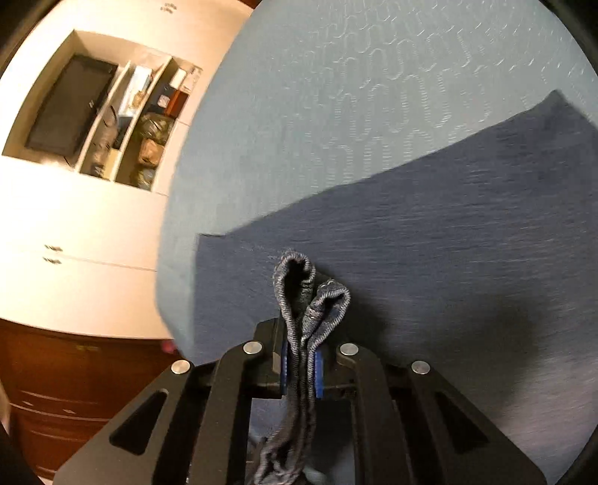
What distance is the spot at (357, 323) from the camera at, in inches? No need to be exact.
6 inches.
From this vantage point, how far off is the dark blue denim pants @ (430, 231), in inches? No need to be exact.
5 inches.
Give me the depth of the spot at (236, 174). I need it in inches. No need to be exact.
13 inches.
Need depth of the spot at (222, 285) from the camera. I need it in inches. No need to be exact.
12 inches.
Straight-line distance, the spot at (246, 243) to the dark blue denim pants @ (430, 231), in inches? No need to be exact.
8 inches.
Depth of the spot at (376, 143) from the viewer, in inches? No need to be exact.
7 inches.
